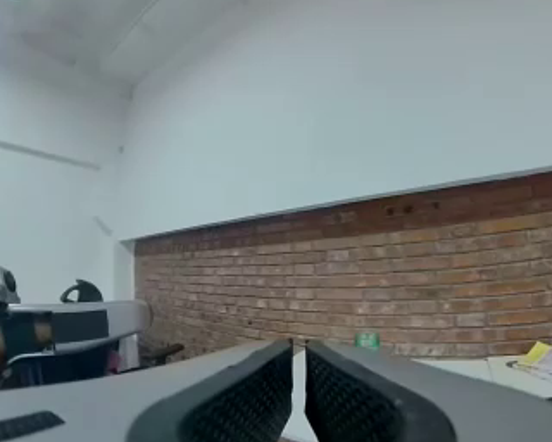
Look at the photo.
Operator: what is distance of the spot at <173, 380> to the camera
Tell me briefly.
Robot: That's 0.074 m.
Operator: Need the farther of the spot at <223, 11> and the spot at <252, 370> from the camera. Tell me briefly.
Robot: That's the spot at <223, 11>.
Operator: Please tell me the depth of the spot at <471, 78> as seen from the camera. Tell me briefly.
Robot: The spot at <471, 78> sits about 0.752 m away.
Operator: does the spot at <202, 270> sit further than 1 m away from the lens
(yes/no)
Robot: yes
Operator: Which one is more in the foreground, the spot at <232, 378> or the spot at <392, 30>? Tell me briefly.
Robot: The spot at <232, 378> is nearer.
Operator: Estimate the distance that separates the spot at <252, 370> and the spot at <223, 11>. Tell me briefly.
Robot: It's about 2.430 m.
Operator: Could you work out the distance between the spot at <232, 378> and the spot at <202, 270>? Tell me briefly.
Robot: They're about 1.734 m apart.
